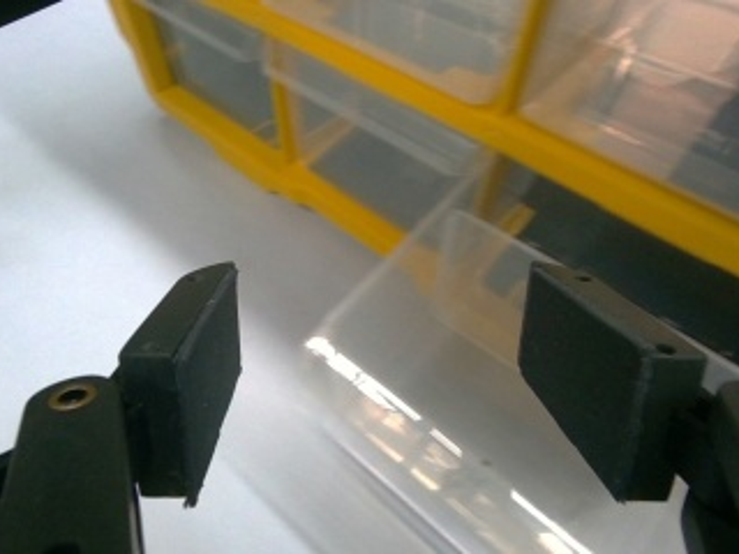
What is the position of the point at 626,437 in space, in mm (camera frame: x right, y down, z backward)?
(37, 23, -75)

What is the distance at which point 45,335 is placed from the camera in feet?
0.831

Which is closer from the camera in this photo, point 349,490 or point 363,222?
point 349,490

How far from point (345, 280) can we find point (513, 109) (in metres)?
0.138

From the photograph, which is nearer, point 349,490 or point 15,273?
point 349,490

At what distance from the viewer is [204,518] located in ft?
0.683

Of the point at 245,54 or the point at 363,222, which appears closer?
the point at 245,54

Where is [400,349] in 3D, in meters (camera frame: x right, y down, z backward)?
(0.015, 0.037, -0.255)

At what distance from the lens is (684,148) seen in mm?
145

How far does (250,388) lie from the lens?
0.793 ft

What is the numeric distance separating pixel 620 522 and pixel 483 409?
68 millimetres

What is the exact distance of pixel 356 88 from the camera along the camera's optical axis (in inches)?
8.21

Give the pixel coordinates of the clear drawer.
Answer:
(446, 382)

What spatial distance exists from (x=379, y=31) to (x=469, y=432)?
0.570 feet

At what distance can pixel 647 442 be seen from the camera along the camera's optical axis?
2.91 inches

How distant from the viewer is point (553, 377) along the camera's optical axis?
3.67 inches

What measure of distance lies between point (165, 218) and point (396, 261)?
7.81 inches

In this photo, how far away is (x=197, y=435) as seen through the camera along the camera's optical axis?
0.074 m
